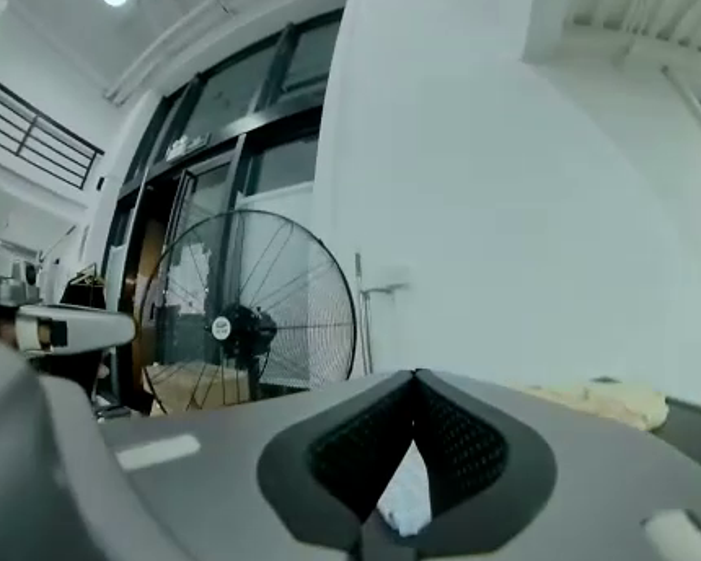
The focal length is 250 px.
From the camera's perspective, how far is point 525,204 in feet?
2.474

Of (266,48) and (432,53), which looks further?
(266,48)

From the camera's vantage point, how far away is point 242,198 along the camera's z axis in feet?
5.977

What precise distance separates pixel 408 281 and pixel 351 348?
0.319 metres

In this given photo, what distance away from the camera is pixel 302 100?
1.634m

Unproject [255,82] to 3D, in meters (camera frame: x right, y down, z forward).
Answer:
(-1.179, -2.103, 2.247)

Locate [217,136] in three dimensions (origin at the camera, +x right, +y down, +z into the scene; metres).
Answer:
(-1.255, -1.231, 1.966)

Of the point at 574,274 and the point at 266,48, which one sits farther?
the point at 266,48

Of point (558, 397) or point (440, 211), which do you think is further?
point (440, 211)

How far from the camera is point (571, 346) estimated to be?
630 millimetres

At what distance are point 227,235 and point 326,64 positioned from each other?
1.834 meters

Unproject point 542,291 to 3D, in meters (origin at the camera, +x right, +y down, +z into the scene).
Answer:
(0.666, 0.054, 0.698)

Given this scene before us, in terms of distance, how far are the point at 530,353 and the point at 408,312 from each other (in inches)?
18.34

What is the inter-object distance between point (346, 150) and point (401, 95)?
428 mm

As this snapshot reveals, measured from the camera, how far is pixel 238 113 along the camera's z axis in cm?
218.6

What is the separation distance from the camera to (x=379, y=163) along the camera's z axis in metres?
1.024

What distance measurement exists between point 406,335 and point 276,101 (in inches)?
94.86

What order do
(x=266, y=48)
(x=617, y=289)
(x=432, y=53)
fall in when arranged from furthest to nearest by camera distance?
(x=266, y=48) > (x=432, y=53) > (x=617, y=289)

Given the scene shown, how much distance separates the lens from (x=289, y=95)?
6.524ft

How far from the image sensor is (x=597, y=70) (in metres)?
0.620

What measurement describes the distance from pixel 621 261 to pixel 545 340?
45.3cm

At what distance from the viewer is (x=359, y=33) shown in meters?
1.290

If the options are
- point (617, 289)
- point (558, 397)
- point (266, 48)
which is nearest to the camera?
point (558, 397)
